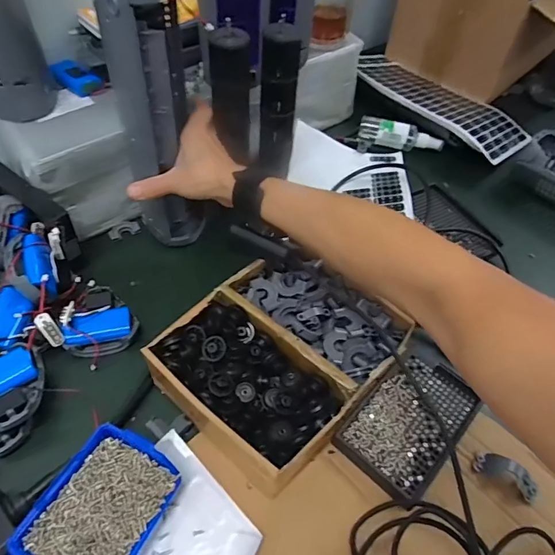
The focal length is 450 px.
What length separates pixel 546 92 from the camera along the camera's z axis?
0.82 meters

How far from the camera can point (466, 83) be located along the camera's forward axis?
789mm

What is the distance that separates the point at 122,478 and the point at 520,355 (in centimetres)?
31.2

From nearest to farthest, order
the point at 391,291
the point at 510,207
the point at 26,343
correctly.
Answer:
the point at 391,291 < the point at 26,343 < the point at 510,207

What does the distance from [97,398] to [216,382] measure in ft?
0.48

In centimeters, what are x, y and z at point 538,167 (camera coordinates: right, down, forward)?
(36.2, -15.3, 62.6)

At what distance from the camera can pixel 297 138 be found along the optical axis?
0.65 m

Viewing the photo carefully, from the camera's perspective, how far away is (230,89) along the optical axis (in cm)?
50.4

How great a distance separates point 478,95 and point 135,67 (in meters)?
0.62

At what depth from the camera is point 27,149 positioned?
0.48 meters

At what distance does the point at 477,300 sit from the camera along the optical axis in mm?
267

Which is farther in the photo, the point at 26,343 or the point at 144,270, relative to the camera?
the point at 144,270

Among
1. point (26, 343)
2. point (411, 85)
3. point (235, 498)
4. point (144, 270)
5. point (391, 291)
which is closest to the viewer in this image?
point (391, 291)

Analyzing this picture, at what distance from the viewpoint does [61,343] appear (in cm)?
45.2

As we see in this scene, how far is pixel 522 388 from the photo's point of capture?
0.24m

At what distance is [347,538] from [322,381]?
5.15 inches

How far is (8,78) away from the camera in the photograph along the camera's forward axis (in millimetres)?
469

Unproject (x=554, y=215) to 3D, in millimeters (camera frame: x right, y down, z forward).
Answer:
(391, -87, 635)

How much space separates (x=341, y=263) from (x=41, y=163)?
0.34 m

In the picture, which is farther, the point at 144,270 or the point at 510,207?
the point at 510,207

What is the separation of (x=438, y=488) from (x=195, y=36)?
1.777ft

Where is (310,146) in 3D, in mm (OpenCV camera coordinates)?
(48, -191, 655)

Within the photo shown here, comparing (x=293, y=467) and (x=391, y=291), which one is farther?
(x=293, y=467)
